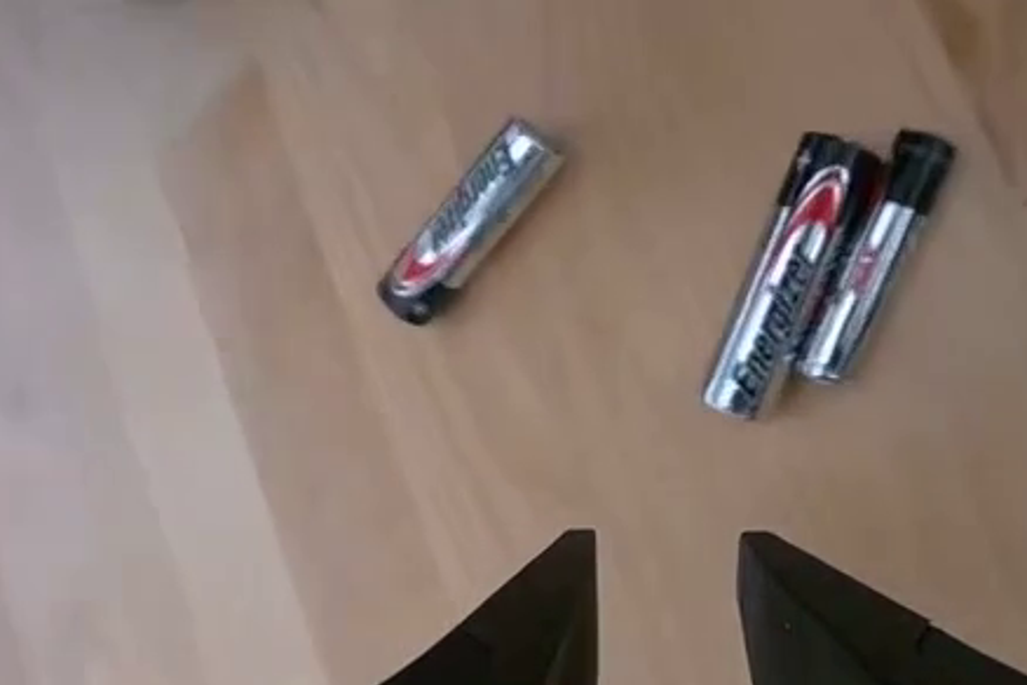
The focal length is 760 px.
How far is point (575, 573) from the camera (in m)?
0.087
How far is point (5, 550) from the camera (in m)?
0.274
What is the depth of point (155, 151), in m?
0.221
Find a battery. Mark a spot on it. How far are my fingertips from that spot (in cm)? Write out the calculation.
Where the fingertips would meet: at (686, 563), depth ≈ 11.0 cm
Battery: at (519, 163), depth ≈ 15.5 cm
Forward = object depth − fingertip depth = 15.5 − 11.0 = 4.5 cm
Right of the fingertips ≈ -3.0 cm
Down from the fingertips ≈ -7.4 cm
Distance = √(forward² + right² + down²) = √(4.5² + (-3.0)² + (-7.4)²) = 9.2 cm
